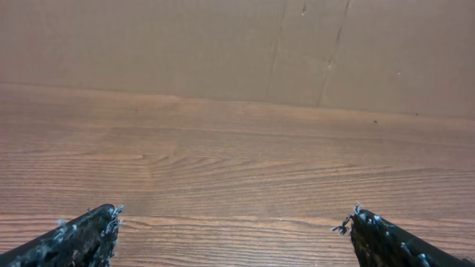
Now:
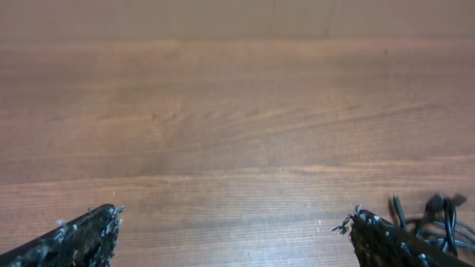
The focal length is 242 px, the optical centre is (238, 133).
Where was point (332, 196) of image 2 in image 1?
[342, 253]
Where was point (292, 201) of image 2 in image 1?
[296, 257]
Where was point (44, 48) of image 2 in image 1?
[46, 91]
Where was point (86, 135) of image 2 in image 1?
[64, 168]
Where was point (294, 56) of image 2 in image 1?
[290, 118]
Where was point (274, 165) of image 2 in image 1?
[274, 215]
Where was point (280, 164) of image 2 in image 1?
[280, 214]
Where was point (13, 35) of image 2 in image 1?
[20, 79]
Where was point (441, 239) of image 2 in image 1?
out of view
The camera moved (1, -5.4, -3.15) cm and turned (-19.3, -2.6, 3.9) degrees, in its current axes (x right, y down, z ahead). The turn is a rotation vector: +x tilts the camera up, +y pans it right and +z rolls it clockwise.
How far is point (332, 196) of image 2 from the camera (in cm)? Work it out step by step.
Match in image 1: (342, 253)
Lens distortion: small
With the camera's turn undone = (342, 253) rotated by (19.3, 2.6, -3.9) degrees = (349, 158)
Shift in y = 158 - 196 = -38 px
Pixels from centre = 158 - 133 = 25 px
Depth = (focal length * move down - pixels from centre * move ahead) / shift = (242 * (-5.4) - 25 * (-3.15)) / (-38) = (-1306.8 - (-78.75)) / (-38) = -1228.05 / (-38) = 32.3 cm
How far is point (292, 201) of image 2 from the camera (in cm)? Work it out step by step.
Match in image 1: (296, 257)
Lens distortion: small
With the camera's turn undone = (296, 257) rotated by (19.3, 2.6, -3.9) degrees = (306, 163)
Shift in y = 163 - 201 = -38 px
Pixels from centre = 163 - 133 = 30 px
Depth = (focal length * move down - pixels from centre * move ahead) / shift = (242 * (-5.4) - 30 * (-3.15)) / (-38) = (-1306.8 - (-94.5)) / (-38) = -1212.3 / (-38) = 31.9 cm
